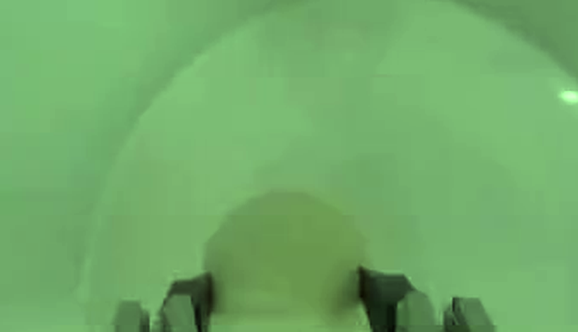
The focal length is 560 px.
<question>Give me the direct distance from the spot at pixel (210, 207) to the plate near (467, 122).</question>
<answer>about 14.9 centimeters</answer>
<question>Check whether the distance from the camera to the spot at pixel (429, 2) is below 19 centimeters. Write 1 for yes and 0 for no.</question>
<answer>0</answer>
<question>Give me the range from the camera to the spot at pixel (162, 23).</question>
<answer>about 30.2 centimeters</answer>
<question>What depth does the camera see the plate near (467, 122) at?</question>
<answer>about 31.7 centimeters</answer>
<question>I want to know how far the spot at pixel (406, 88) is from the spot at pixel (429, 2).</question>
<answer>about 4.7 centimeters</answer>
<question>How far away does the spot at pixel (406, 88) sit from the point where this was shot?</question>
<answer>about 30.9 centimeters</answer>
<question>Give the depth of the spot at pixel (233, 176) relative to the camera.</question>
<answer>about 29.6 centimeters</answer>
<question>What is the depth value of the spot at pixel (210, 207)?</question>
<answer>about 29.4 centimeters</answer>
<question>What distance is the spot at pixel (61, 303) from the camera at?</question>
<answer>about 28.7 centimeters</answer>
